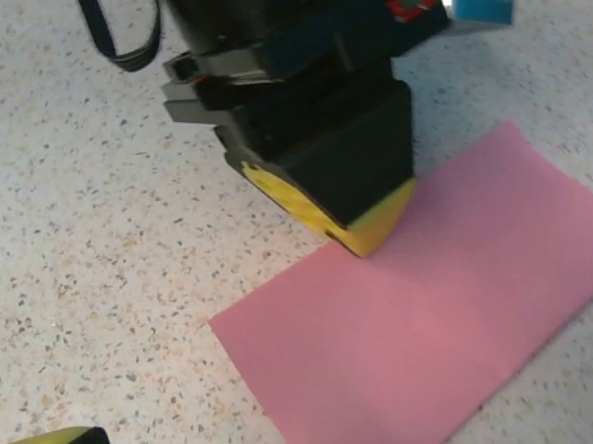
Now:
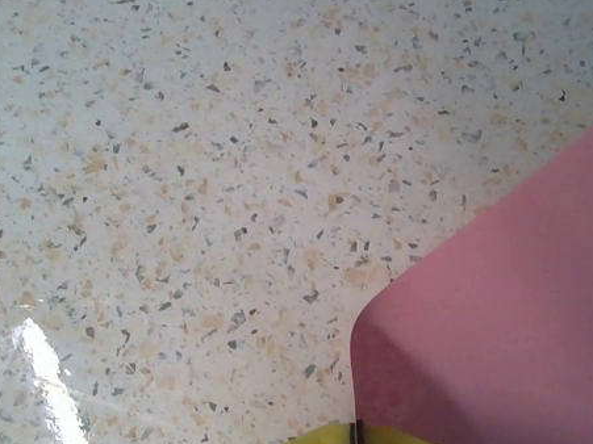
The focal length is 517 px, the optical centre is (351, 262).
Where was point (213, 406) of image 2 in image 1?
[205, 362]
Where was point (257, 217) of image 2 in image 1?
[224, 265]
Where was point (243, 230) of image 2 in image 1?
[217, 272]
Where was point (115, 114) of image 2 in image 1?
[139, 215]
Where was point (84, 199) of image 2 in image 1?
[124, 260]
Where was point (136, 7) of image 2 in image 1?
[147, 156]
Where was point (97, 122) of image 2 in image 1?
[129, 219]
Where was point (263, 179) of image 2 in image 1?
[226, 245]
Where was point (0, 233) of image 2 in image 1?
[75, 281]
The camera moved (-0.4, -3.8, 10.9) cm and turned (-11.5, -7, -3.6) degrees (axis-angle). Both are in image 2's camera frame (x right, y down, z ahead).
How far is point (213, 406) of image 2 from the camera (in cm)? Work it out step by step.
Match in image 1: (205, 362)
Lens distortion: small
Corrected for the turn = (205, 362) rotated by (11.5, 7, 3.6) degrees = (271, 249)
Disparity in y = 249 - 406 = -157 px
Pixels from centre = 249 - 262 = -13 px
Depth = (focal length · move down - pixels from centre · move ahead) / disparity = (517 · (-3.8) - (-13) · 10.9) / (-157) = (-1964.6 - (-141.7)) / (-157) = -1822.9 / (-157) = 11.6 cm
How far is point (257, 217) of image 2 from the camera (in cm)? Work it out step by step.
Match in image 1: (224, 265)
Lens distortion: small
Corrected for the turn = (224, 265) rotated by (11.5, 7, 3.6) degrees = (291, 155)
Disparity in y = 155 - 217 = -62 px
Pixels from centre = 155 - 262 = -107 px
Depth = (focal length · move down - pixels from centre · move ahead) / disparity = (517 · (-3.8) - (-107) · 10.9) / (-62) = (-1964.6 - (-1166.3)) / (-62) = -798.3 / (-62) = 12.9 cm
